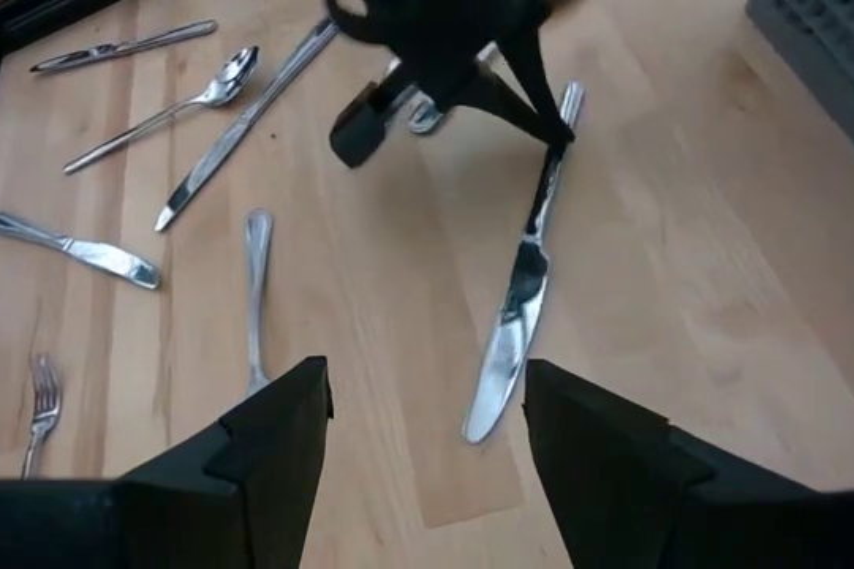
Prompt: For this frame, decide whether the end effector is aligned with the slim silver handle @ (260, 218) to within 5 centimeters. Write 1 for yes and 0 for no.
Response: 0

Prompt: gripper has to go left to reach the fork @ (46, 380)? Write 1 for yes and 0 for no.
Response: 1

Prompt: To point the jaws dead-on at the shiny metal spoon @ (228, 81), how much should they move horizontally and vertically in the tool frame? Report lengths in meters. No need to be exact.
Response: Go 0.13 meters left and 0.07 meters up.

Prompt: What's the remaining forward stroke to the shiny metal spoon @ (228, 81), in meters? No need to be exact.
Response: Around 0.33 meters to go.

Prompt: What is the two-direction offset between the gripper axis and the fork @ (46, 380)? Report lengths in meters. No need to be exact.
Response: It's 0.24 meters left and 0.12 meters down in the gripper's frame.

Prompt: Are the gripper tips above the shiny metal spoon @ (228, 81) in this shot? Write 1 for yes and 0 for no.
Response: 0.

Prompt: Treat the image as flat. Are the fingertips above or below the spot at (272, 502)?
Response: The fingertips appear above the spot at (272, 502) in the image.

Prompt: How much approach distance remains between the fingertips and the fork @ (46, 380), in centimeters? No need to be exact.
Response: I'd say 20 centimeters.

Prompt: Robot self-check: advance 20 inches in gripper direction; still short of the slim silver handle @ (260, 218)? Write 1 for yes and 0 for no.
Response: 0

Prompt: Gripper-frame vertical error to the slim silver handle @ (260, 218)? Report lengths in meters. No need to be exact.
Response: Move the gripper 0.02 meters down.

